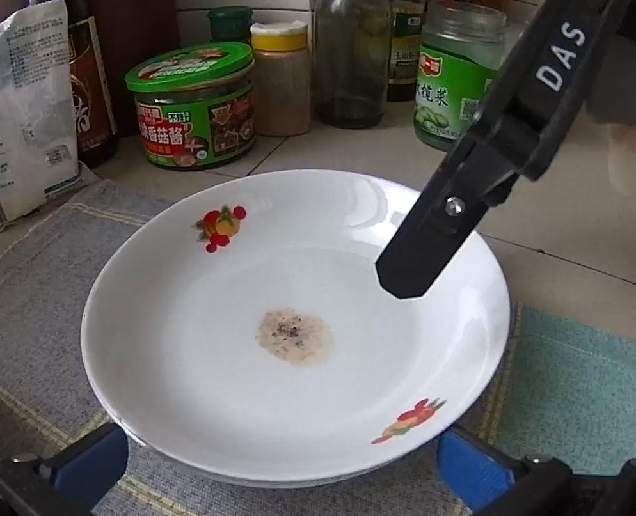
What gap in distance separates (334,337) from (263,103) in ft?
0.85

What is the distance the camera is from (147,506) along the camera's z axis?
0.16 metres

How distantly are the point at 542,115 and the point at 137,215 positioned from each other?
27.6 centimetres

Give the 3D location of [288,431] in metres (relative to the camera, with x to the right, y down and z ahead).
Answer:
(-0.011, 0.064, 0.169)

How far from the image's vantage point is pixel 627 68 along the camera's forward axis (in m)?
0.13

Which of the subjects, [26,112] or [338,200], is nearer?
[338,200]

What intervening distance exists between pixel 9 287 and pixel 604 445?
1.128ft

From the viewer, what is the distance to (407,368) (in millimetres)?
193

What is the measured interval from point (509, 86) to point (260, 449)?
0.14 metres

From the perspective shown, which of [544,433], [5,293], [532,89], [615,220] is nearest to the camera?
[532,89]

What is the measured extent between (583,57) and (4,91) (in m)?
0.35

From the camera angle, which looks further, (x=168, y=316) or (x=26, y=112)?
(x=26, y=112)

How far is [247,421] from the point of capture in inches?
6.74

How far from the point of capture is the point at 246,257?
0.24 meters

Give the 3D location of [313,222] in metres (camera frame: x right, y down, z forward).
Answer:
(-0.002, -0.019, 0.253)

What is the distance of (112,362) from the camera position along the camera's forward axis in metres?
0.17

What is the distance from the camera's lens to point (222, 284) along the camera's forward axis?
228 millimetres

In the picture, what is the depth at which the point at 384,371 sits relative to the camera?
19.1cm

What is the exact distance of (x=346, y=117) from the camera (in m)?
0.42

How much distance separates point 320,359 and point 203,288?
0.07 m

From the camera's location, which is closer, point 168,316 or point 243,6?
point 168,316

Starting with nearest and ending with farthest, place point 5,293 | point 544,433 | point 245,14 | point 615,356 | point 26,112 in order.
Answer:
point 544,433
point 615,356
point 5,293
point 26,112
point 245,14

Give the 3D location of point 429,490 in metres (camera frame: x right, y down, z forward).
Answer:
(0.045, 0.090, 0.168)
